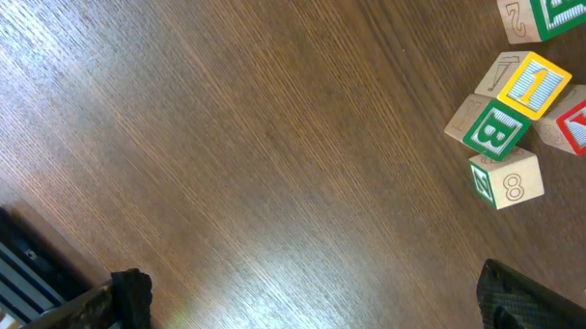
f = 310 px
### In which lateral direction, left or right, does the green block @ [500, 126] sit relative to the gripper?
That's right.

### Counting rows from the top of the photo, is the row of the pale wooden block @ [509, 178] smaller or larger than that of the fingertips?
The row number is smaller for the pale wooden block @ [509, 178].

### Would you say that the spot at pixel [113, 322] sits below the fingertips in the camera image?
Yes.

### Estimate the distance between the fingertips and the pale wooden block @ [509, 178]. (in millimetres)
The pale wooden block @ [509, 178] is 170 mm away.

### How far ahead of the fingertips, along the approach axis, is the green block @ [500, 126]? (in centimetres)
Approximately 11.2 cm.

